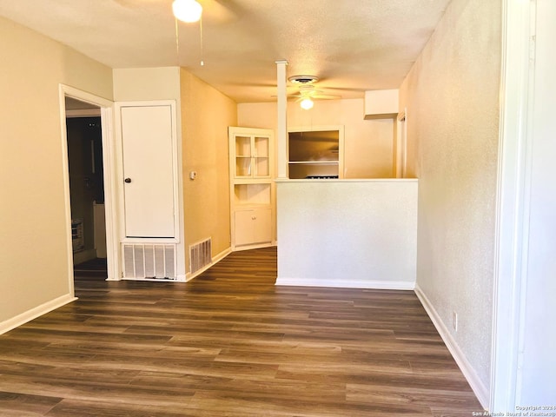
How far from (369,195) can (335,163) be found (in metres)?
2.52

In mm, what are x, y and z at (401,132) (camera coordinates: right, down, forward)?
(1793, -1101, 5293)

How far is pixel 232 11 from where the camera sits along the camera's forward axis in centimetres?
280

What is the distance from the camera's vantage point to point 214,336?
109 inches

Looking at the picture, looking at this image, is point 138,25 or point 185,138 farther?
point 185,138

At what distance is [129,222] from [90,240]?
1.74m

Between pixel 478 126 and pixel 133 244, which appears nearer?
pixel 478 126

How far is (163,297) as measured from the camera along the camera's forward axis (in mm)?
3740

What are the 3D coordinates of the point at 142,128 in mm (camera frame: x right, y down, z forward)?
(-1592, -941, 4281)

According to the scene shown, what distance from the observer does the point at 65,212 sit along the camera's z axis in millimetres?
3578

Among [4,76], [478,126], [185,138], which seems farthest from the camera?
[185,138]

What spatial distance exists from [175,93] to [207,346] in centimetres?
288

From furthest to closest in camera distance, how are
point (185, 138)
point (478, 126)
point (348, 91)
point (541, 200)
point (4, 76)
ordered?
point (348, 91)
point (185, 138)
point (4, 76)
point (478, 126)
point (541, 200)

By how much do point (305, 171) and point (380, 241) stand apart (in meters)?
2.85

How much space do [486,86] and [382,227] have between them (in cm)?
216

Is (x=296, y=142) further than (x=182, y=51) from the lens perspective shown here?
Yes

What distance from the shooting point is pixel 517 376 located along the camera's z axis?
172 centimetres

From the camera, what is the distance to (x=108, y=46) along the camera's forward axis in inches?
140

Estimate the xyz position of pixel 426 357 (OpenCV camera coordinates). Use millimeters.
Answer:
(978, 978, 2398)

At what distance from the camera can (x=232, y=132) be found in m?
6.00

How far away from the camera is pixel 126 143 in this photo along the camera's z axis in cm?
431

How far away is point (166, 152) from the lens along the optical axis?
4.26 metres

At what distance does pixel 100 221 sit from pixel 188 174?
216 cm
